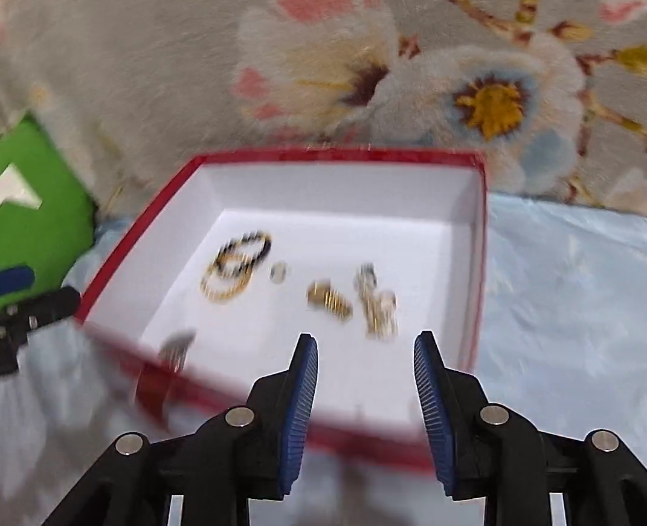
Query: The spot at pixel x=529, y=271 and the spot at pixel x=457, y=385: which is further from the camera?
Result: spot at pixel x=529, y=271
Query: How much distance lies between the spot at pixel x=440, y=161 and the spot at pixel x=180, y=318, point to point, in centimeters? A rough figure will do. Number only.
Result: 30
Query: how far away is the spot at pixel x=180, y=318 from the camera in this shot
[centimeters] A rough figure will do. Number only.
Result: 37
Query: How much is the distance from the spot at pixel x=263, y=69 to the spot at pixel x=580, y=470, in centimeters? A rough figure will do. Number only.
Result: 38
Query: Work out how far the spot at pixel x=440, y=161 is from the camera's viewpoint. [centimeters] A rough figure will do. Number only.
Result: 32
